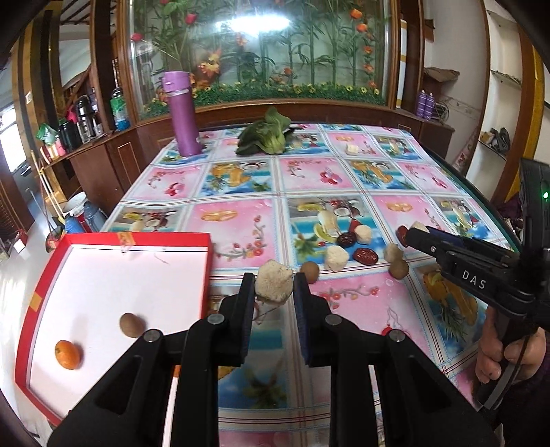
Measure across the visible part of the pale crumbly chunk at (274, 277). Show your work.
True span ≈ 2.4 cm
Edge pixels: (271, 302), (277, 261)
Span in the image = √((277 − 271)² + (302 − 261)²) = 41 px
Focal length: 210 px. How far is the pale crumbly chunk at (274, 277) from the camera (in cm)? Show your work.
Depth = focal length × true span / span in the image = 210 × 2.4 / 41 = 12.3 cm
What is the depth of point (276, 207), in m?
0.31
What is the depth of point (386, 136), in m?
0.53
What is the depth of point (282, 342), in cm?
16.6
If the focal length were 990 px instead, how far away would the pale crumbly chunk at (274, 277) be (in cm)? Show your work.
Depth = focal length × true span / span in the image = 990 × 2.4 / 41 = 58.0 cm
